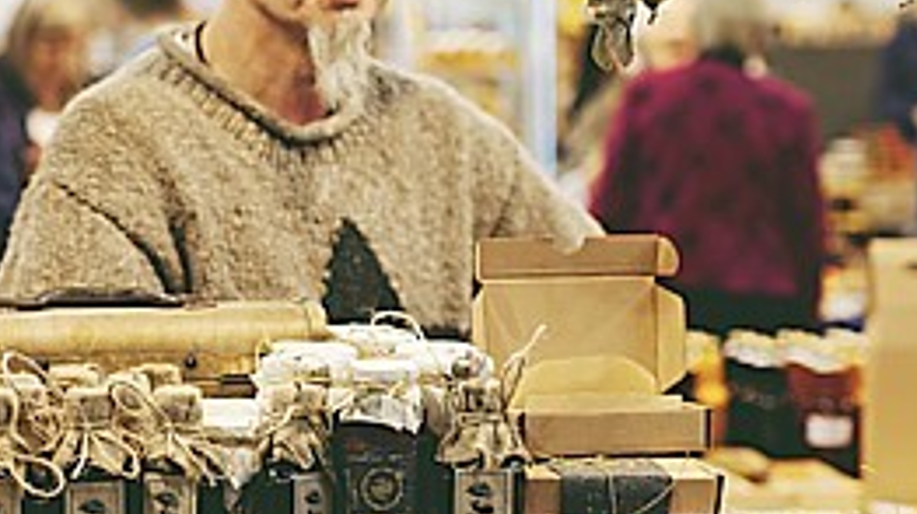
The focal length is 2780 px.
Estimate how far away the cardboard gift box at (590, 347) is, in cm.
273.0
